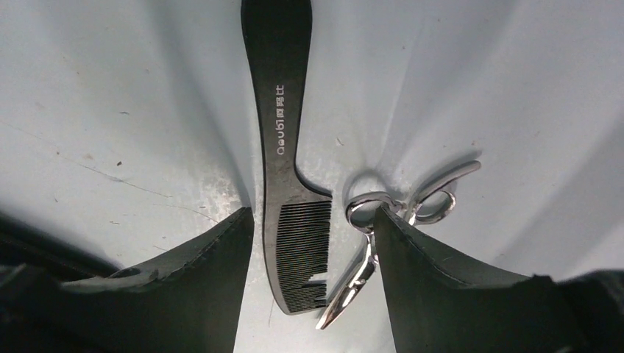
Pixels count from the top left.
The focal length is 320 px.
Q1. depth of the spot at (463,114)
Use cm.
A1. Around 13.1 cm

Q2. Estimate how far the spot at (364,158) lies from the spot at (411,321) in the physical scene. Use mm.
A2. Around 70 mm

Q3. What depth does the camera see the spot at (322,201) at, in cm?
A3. Around 15.4 cm

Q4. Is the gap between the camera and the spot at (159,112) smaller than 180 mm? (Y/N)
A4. Y

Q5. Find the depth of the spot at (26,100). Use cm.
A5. Around 10.3 cm

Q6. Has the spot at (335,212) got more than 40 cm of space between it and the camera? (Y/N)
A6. N

